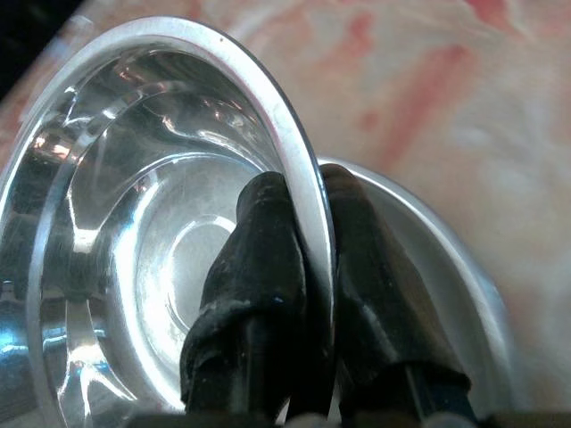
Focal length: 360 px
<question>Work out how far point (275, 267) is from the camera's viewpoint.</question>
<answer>5.5 centimetres</answer>
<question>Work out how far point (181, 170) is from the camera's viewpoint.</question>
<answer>14.2 centimetres</answer>
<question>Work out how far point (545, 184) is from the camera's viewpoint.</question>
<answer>13.3 centimetres</answer>
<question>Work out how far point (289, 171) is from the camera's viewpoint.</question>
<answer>6.6 centimetres</answer>
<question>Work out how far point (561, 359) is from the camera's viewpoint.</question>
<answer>10.6 centimetres</answer>
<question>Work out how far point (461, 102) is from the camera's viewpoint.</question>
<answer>16.5 centimetres</answer>
